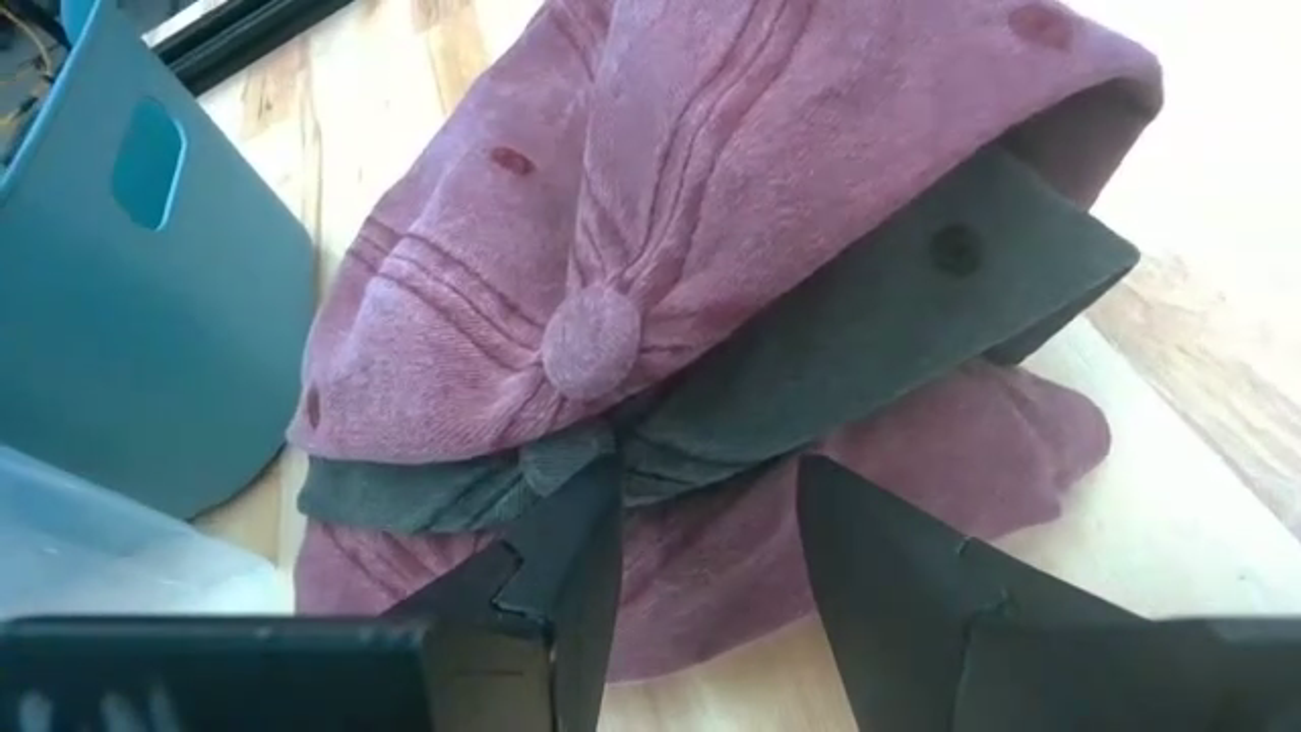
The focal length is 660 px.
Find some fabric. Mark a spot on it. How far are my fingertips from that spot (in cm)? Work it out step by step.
Where the fingertips would meet: pixel (715, 487), depth ≈ 11.0 cm
Fabric: pixel (828, 354), depth ≈ 10.2 cm
Ahead = object depth − fingertip depth = 10.2 − 11.0 = -0.8 cm
Right of the fingertips ≈ 1.7 cm
Down from the fingertips ≈ -2.2 cm
Distance = √(ahead² + right² + down²) = √((-0.8)² + 1.7² + (-2.2)²) = 2.9 cm
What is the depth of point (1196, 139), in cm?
18.5
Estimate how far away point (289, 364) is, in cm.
25.0
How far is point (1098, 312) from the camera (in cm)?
17.2
